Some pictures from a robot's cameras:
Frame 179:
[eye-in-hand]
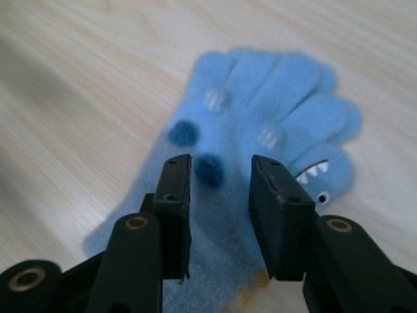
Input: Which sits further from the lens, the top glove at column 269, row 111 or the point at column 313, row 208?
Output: the top glove at column 269, row 111
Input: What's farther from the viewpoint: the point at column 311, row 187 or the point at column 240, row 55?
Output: the point at column 240, row 55
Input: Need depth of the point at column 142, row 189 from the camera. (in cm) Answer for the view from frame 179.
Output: 14.1 cm
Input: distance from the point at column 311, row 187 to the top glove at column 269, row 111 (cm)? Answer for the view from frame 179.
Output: 3.9 cm
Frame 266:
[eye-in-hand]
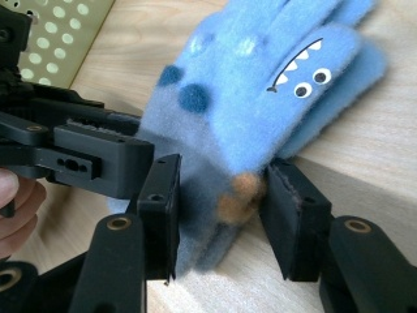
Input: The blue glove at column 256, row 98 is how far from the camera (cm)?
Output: 9.2 cm
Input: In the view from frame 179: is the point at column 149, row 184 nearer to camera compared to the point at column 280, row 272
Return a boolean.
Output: false
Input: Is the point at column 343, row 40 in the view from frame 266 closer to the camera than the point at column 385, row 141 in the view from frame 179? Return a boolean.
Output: true
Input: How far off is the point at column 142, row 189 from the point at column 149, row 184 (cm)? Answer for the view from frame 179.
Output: 0.9 cm
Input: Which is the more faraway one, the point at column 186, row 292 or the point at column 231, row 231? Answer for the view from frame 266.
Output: the point at column 186, row 292
